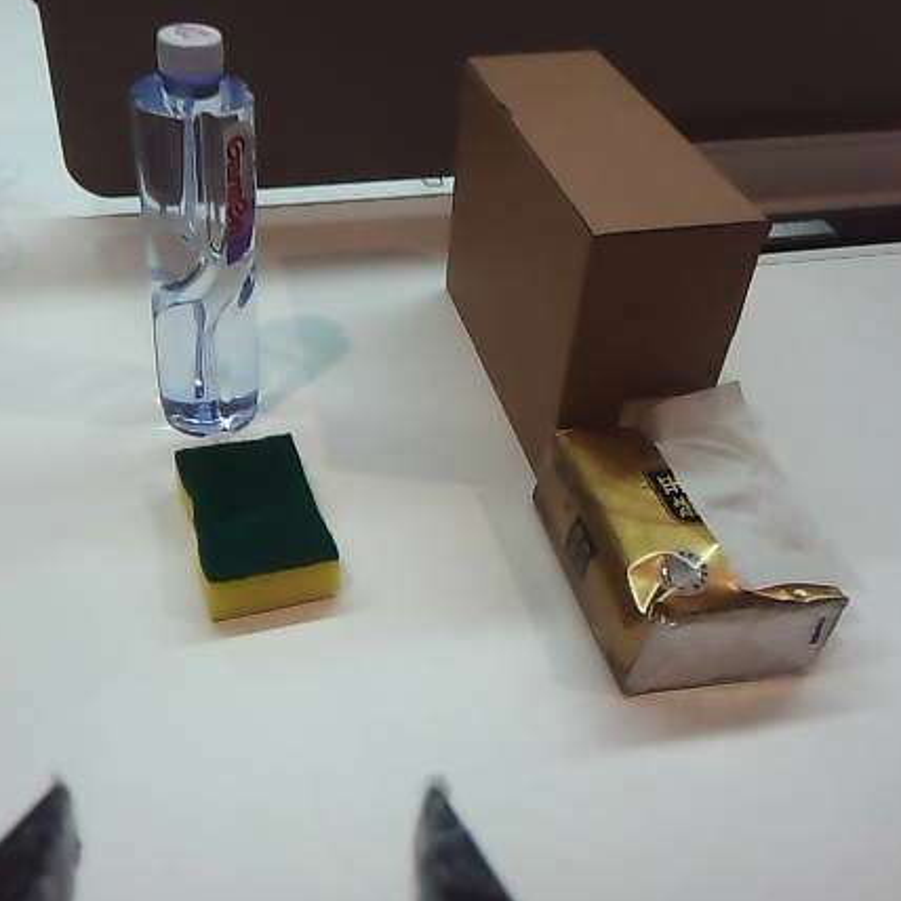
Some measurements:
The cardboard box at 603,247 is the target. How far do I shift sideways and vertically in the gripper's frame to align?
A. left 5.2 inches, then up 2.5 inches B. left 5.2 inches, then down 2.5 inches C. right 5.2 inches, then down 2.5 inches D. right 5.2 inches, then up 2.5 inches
C

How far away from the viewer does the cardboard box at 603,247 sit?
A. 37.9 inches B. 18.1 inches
B

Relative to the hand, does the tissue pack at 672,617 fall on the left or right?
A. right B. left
A

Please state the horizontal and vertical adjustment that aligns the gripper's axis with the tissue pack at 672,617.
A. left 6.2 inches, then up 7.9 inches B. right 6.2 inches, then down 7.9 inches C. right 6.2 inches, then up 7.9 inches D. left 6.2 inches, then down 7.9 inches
B

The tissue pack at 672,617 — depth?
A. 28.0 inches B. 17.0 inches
B

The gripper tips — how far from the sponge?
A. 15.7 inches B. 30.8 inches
A

